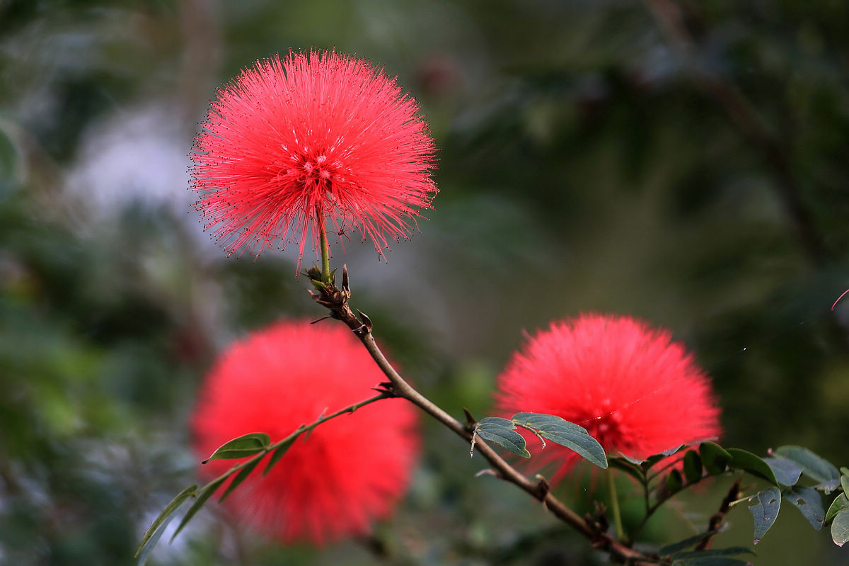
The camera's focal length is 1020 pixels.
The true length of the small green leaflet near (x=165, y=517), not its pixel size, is 2.5 centimetres.
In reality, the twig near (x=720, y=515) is 0.3 centimetres wide.
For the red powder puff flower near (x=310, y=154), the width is 6.7 centimetres.
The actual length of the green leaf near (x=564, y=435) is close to 2.5 centimetres.
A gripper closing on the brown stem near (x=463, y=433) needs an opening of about 0.3 centimetres.
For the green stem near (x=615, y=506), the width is 0.2 centimetres.
